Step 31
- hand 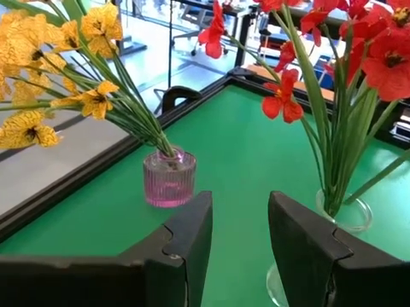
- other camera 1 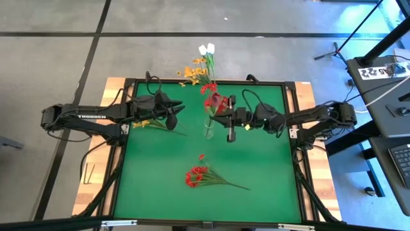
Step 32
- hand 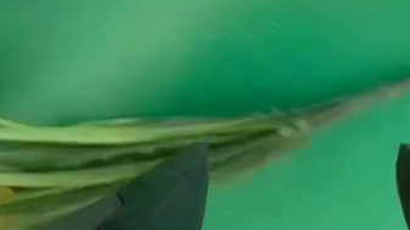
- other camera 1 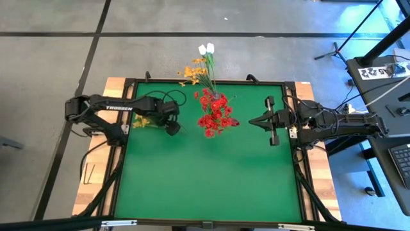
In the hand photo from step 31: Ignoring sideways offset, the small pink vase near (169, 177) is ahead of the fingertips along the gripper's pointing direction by 20.9 cm.
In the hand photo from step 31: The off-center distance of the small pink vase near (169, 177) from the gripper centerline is 6.5 cm left.
